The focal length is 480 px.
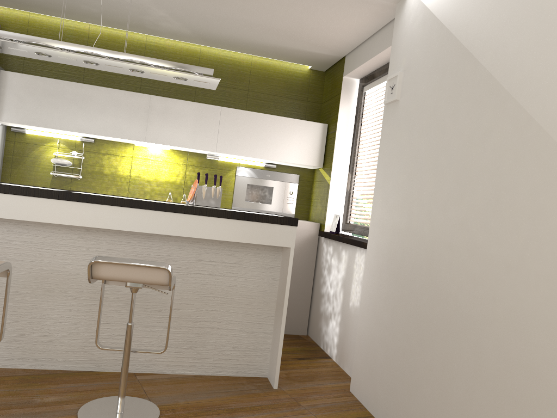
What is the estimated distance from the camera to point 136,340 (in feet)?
10.4

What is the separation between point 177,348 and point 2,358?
3.47 ft

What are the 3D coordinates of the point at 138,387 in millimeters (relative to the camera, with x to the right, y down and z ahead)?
(-852, 1087, 2944)

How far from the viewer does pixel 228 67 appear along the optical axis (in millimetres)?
4848

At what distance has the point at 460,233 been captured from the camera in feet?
7.52

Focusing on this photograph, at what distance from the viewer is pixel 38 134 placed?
4.44 m

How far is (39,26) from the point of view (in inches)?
175

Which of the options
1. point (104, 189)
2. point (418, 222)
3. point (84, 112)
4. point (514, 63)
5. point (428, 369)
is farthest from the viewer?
point (104, 189)

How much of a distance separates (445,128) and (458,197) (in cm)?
41

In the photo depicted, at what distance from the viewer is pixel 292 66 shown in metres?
5.00

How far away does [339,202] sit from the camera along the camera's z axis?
15.0 feet

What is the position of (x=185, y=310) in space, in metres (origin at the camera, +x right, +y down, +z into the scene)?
(-0.62, 0.68, 3.23)

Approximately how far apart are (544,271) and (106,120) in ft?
12.1

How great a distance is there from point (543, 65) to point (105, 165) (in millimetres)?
3823

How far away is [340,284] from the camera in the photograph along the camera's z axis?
4.00 metres

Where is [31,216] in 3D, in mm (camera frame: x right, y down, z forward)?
(-1436, 46, 2808)

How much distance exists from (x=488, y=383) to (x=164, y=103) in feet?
11.5

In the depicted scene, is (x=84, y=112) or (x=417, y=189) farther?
(x=84, y=112)

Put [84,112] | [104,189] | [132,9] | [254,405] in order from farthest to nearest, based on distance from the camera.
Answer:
[104,189] > [84,112] > [132,9] > [254,405]

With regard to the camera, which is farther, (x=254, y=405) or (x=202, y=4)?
(x=202, y=4)

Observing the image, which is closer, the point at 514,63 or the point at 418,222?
the point at 514,63

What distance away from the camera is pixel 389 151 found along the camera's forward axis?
314cm

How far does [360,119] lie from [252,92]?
117 centimetres
